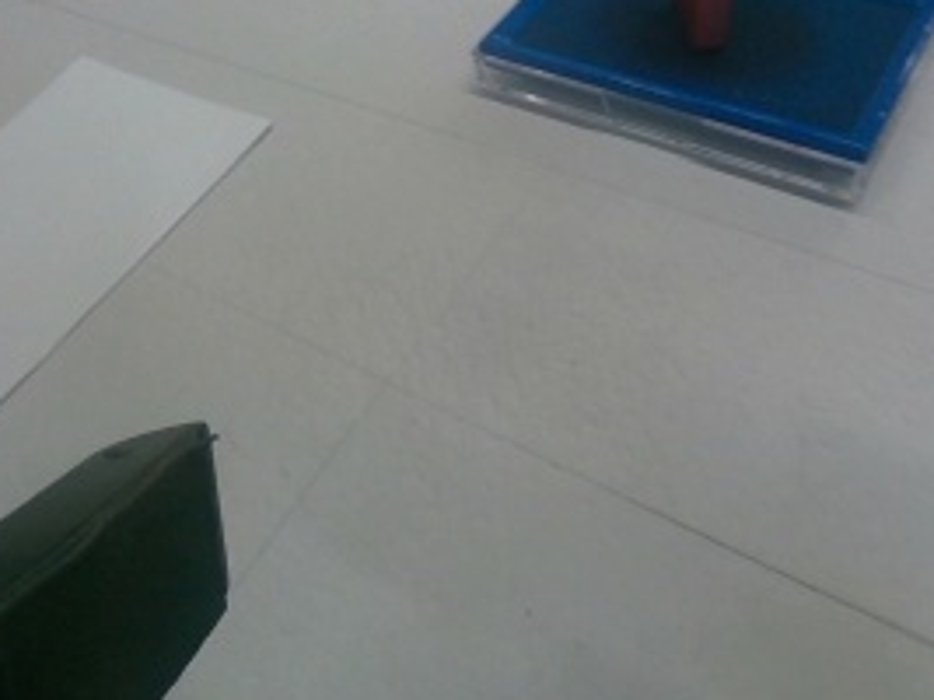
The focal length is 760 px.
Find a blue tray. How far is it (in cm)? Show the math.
Position in the image: (715, 64)
Opposite edges: (487, 96), (900, 96)
Size in the image = 900 - 487 = 413 px
Actual size: about 13.3 cm
Depth = focal length * actual size / size in the image = 760 * 13.3 / 413 = 24.5 cm
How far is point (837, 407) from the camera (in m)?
0.19
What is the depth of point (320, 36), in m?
0.30
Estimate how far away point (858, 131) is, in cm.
21.7
